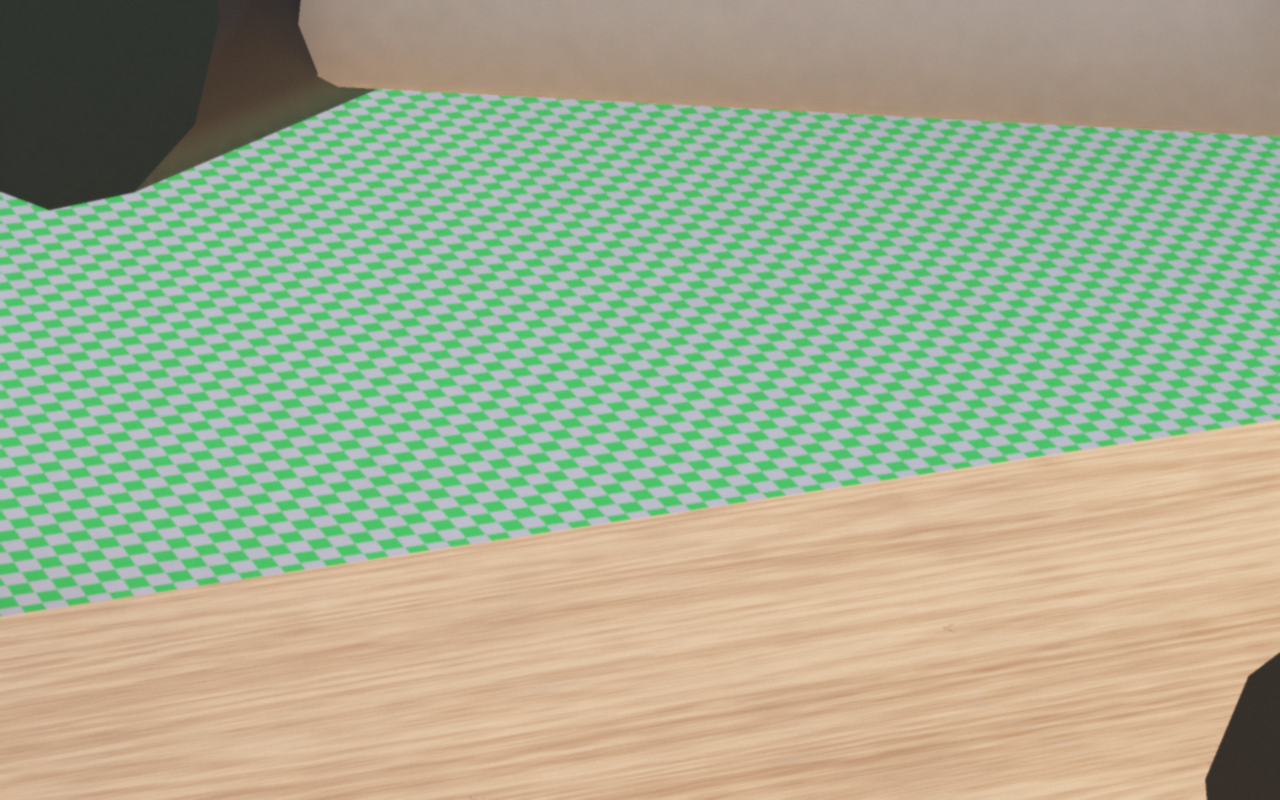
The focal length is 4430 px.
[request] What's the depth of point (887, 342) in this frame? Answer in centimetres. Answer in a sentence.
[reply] I'd estimate 300 centimeters.
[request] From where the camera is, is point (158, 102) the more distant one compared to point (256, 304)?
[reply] no
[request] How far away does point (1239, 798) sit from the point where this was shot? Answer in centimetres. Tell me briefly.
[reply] Somewhere near 65 centimeters.
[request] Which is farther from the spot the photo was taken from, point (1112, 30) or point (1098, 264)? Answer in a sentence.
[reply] It's point (1098, 264).
